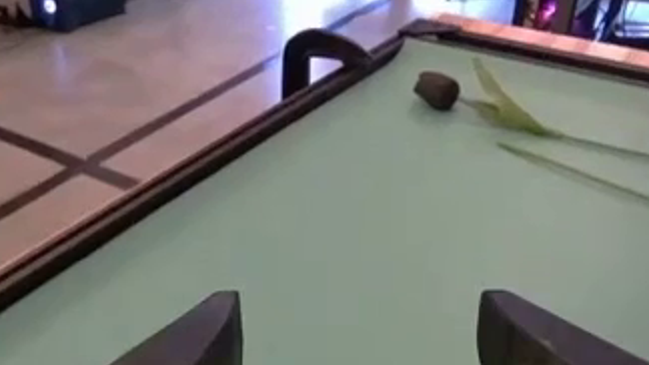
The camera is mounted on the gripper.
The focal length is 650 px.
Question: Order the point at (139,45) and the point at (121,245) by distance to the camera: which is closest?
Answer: In this photo, of the point at (139,45) and the point at (121,245), the one closer to the camera is the point at (121,245).

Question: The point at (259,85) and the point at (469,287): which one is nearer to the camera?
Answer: Of the point at (259,85) and the point at (469,287), the camera is closer to the point at (469,287).

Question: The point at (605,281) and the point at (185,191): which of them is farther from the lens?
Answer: From the camera's viewpoint, the farther of the point at (605,281) and the point at (185,191) is the point at (185,191).

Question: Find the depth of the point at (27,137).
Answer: The estimated depth of the point at (27,137) from the camera is 215.3 cm.

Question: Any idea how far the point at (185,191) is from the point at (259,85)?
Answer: The Euclidean distance from the point at (185,191) to the point at (259,85) measures 213.3 cm.

